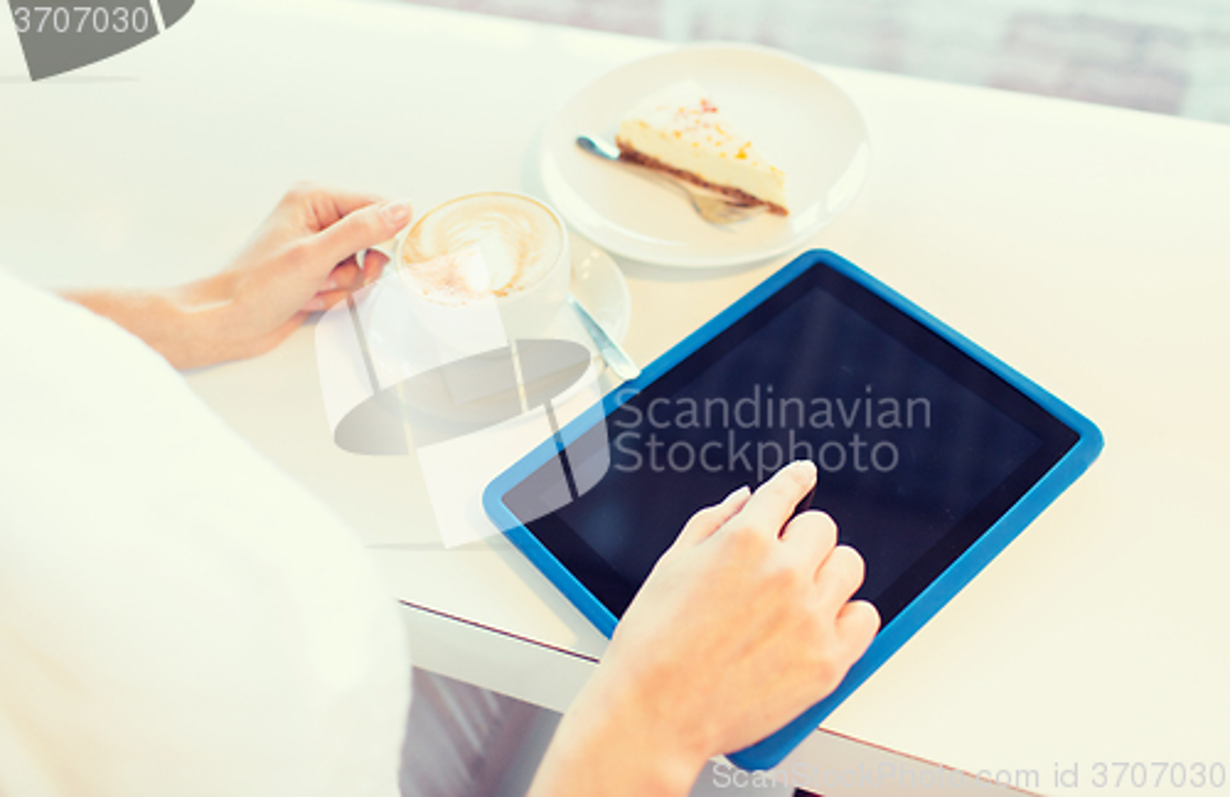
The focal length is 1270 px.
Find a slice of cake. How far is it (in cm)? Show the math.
Pixel: (699, 146)
Edges: (633, 111), (783, 193)
Size in the image = sqrt((783 - 633)**2 + (193 - 111)**2) = 171 px
True size ~ 10.5 cm
Depth = focal length * true size / size in the image = 1270 * 10.5 / 171 = 78.0 cm
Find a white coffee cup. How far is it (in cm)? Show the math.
Pixel: (485, 266)
Edges: (392, 266), (569, 264)
Size in the image = sqrt((569 - 392)**2 + (266 - 264)**2) = 177 px
True size ~ 9.5 cm
Depth = focal length * true size / size in the image = 1270 * 9.5 / 177 = 68.2 cm
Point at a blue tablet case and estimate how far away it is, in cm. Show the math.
Pixel: (921, 601)
Edges: (503, 527), (1098, 453)
Size in the image = sqrt((1098 - 503)**2 + (527 - 453)**2) = 600 px
True size ~ 28.1 cm
Depth = focal length * true size / size in the image = 1270 * 28.1 / 600 = 59.5 cm
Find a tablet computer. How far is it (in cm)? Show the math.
Pixel: (820, 404)
Edges: (485, 498), (1086, 419)
Size in the image = sqrt((1086 - 485)**2 + (498 - 419)**2) = 606 px
True size ~ 30.5 cm
Depth = focal length * true size / size in the image = 1270 * 30.5 / 606 = 63.9 cm
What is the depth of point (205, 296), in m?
0.721
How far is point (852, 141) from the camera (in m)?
0.772
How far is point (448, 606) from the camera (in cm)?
62.2
